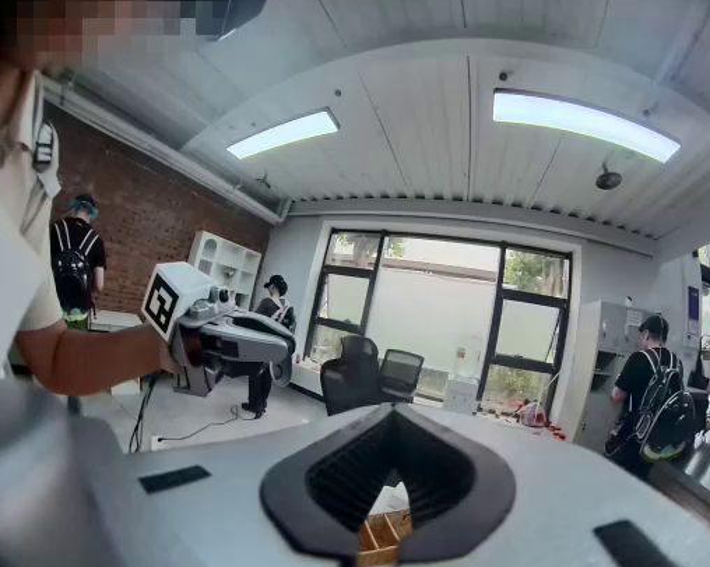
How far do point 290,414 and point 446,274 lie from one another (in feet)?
8.768

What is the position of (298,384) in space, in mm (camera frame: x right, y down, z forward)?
(-901, 1520, 3016)

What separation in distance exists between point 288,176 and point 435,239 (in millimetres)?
2252

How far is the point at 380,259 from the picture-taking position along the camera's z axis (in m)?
3.111

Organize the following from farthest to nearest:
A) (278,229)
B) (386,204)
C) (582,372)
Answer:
1. (278,229)
2. (386,204)
3. (582,372)

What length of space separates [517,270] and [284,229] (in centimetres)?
374.0

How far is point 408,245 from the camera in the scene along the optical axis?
302.1cm

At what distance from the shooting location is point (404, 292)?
113.52 inches

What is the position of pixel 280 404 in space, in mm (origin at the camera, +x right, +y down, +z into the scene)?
(-995, 1502, 2423)

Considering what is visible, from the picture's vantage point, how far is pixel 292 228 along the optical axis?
3.626 m

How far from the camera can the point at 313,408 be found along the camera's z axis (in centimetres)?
250.5

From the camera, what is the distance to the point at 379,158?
2097mm

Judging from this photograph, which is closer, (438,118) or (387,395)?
(438,118)

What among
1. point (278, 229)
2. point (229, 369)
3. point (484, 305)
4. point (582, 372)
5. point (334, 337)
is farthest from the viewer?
point (278, 229)

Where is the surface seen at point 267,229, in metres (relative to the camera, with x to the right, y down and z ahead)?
(-1.579, -0.969, 3.745)

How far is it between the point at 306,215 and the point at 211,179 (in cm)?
154.6

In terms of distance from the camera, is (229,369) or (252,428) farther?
(252,428)

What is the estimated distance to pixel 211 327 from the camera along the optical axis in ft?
0.700

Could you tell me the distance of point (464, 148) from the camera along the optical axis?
1.589 metres

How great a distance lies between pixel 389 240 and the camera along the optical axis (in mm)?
3164

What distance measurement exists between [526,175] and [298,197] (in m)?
3.221

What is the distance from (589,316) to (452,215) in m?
1.957

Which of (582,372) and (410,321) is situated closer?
(582,372)
